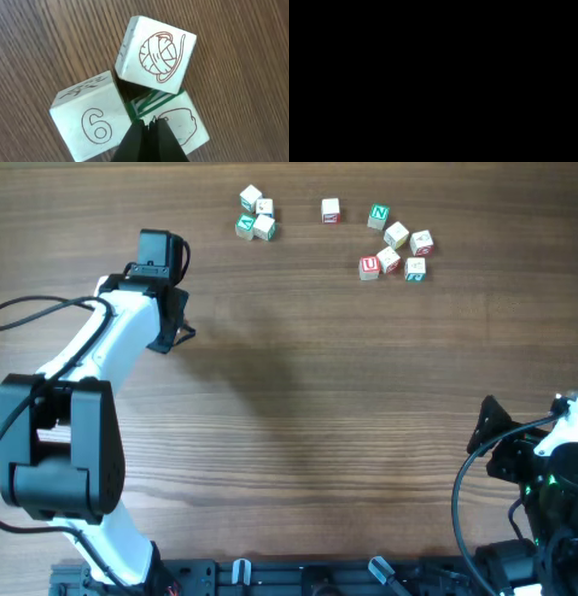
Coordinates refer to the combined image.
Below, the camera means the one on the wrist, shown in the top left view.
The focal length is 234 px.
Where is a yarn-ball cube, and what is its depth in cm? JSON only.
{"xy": [154, 59], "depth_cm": 10.6}
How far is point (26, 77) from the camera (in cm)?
12.3
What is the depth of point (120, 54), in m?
0.120
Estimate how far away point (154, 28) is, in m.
0.105
